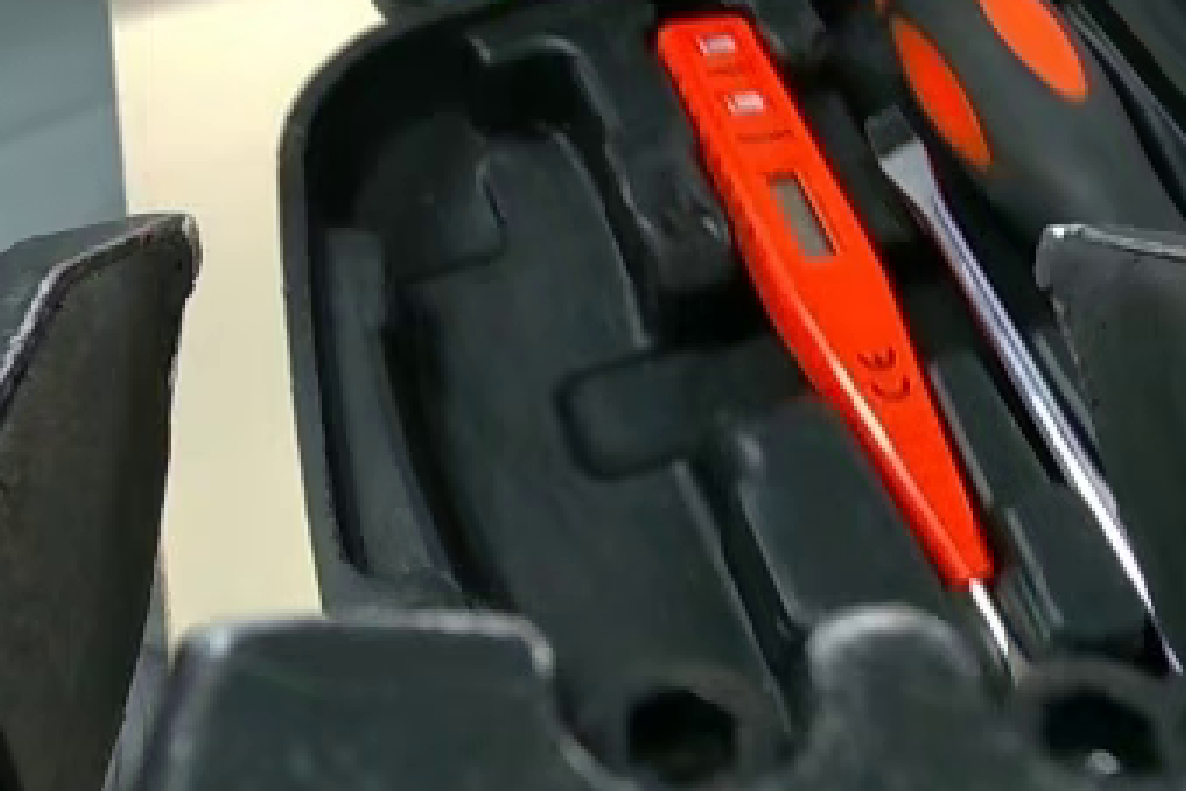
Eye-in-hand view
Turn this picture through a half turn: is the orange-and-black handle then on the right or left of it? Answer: Left
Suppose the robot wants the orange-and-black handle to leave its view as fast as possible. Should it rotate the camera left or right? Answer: Left
